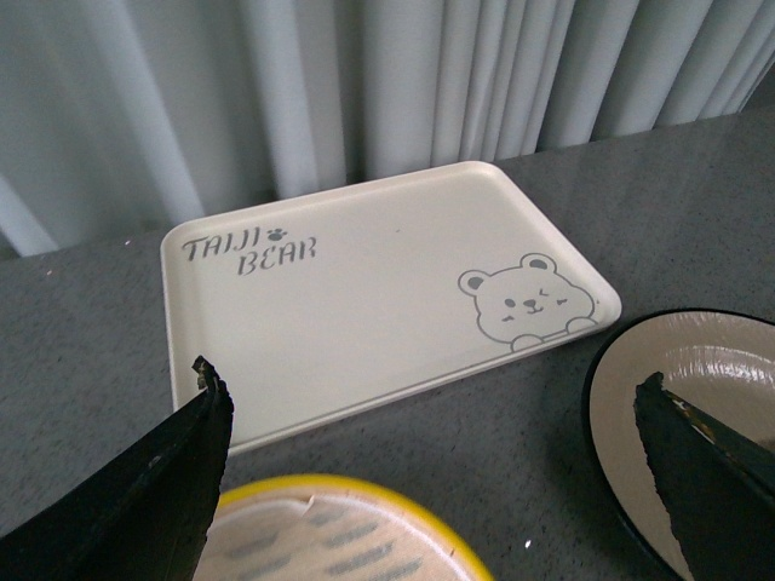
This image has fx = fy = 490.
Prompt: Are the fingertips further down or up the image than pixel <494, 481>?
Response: up

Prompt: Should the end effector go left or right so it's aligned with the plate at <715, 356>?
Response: right

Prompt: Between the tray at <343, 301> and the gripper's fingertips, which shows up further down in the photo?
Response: the gripper's fingertips

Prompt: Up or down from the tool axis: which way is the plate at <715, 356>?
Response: down

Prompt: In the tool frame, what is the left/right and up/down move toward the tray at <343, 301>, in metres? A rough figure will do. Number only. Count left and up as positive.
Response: (0.05, -0.16)

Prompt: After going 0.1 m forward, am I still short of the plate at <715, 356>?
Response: yes

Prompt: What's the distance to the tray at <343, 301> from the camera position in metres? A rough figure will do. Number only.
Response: 0.45

